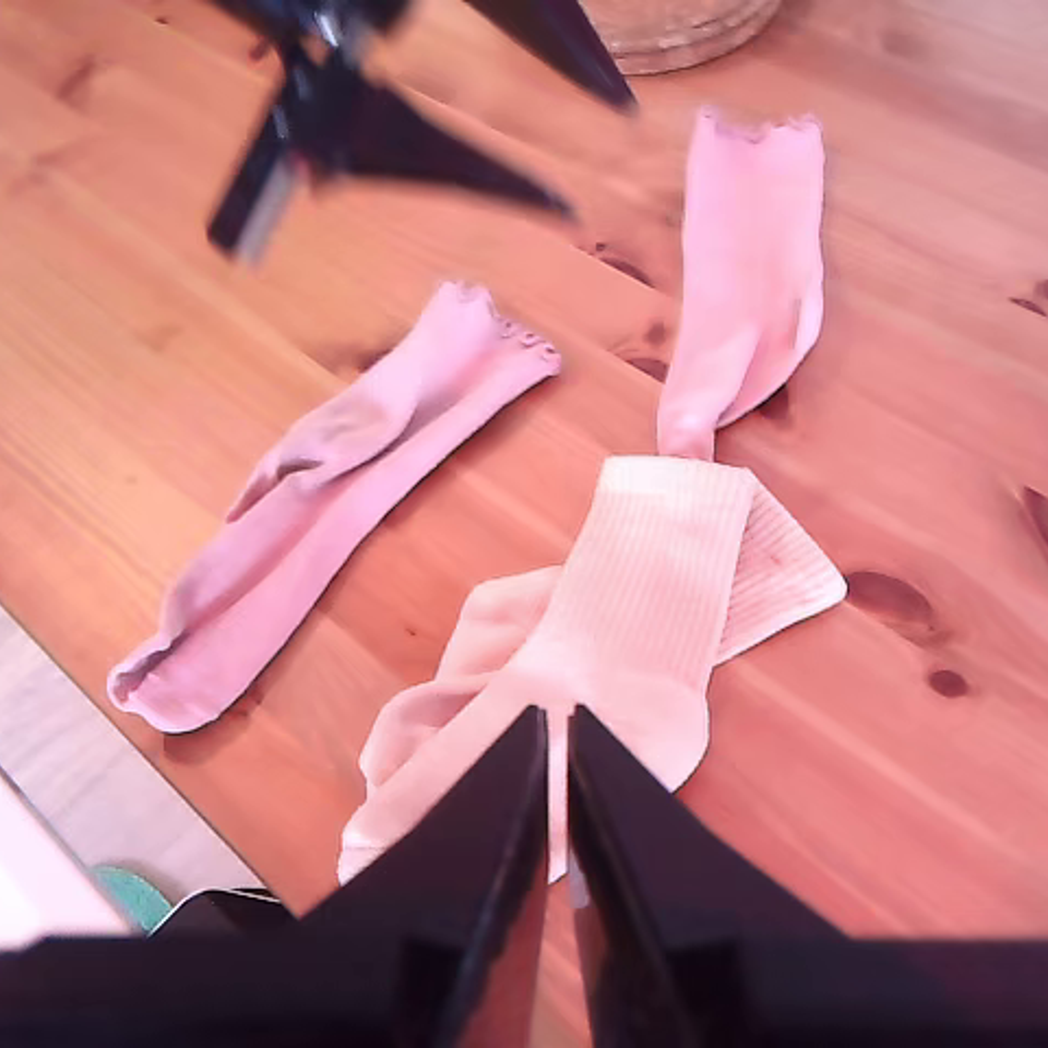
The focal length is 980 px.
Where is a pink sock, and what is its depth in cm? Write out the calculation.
Location: (354, 457)
Edges: (123, 707), (502, 320)
Size in the image = sqrt((502 - 123)^2 + (707 - 320)^2) = 542 px
Physical size: about 24.3 cm
Distance from the camera = focal length * physical size / size in the image = 980 * 24.3 / 542 = 43.9 cm
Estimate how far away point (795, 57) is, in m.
0.590
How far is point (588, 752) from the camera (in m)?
0.116
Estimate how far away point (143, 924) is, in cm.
34.7
